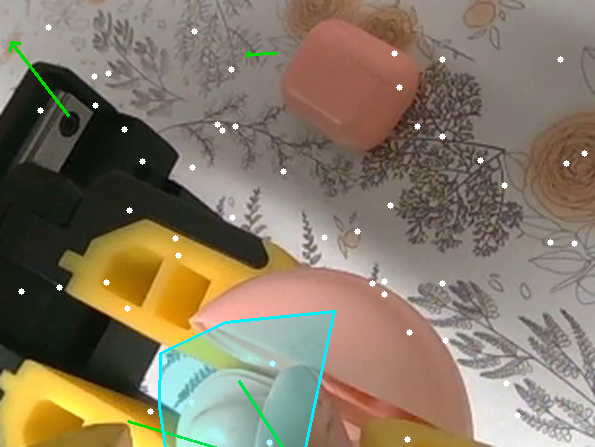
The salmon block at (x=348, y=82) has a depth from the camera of 0.308 metres.
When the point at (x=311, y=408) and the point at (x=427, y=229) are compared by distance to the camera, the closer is the point at (x=311, y=408).
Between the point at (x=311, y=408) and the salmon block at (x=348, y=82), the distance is 0.216 metres.
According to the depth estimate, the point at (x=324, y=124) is 0.313 metres from the camera.
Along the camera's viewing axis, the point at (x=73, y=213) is 0.154 metres out.
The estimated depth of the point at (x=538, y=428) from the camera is 0.252 metres.
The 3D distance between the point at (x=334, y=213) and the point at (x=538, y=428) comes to 0.113 metres.
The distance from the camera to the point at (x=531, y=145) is 0.278 metres.
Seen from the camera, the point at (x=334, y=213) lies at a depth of 0.317 metres.
